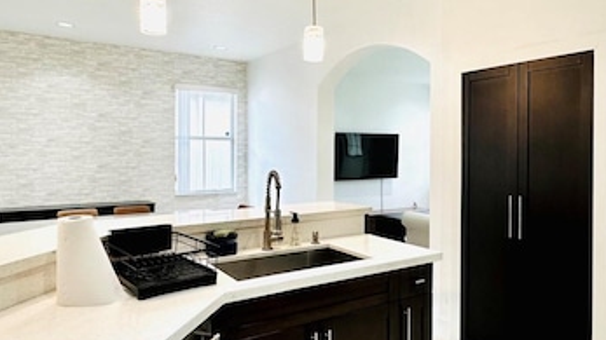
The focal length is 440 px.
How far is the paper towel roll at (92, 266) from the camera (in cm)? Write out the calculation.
Opposite edges: (88, 214), (88, 306)
Physical span ≈ 32.4 cm
Span in pixels = 306 − 214 = 92 px
Depth = focal length × physical span ÷ span in pixels = 440 × 32.4 ÷ 92 = 155.0 cm
